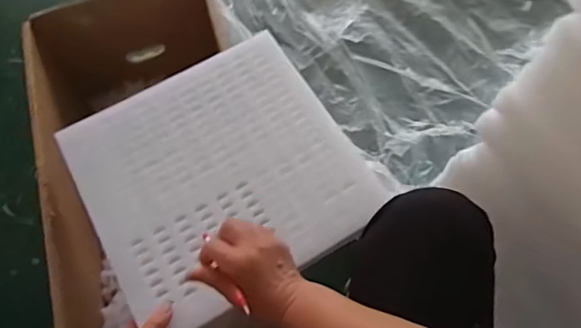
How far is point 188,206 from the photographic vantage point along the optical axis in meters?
0.624

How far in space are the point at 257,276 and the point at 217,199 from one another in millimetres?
172

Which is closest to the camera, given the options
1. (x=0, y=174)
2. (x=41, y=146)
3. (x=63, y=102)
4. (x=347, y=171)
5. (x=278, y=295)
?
(x=278, y=295)

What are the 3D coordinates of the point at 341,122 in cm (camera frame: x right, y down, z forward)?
(11.6, -9.4, 107.4)

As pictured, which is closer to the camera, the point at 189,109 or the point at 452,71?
the point at 189,109

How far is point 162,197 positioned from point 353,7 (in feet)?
2.639

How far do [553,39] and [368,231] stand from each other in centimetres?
26.3

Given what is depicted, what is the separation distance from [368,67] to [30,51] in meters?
0.712

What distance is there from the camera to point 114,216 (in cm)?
60.7

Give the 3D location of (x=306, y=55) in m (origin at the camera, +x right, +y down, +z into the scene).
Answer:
(0.038, -0.264, 1.150)

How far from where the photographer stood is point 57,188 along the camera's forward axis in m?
0.701

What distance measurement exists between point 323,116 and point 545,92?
306 mm

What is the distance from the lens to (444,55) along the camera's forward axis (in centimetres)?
113.4

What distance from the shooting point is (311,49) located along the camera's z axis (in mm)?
1152

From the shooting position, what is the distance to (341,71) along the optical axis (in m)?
1.126

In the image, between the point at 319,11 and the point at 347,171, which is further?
the point at 319,11

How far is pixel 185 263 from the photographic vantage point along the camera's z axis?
1.922 ft

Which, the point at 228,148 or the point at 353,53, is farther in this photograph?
the point at 353,53

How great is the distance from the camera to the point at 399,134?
1.065 metres

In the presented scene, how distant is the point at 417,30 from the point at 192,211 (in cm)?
79.4

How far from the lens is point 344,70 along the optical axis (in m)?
1.126

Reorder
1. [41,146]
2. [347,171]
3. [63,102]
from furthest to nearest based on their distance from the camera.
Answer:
[63,102], [41,146], [347,171]

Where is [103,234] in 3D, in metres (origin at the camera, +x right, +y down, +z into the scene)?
(-0.238, 0.090, 0.602)
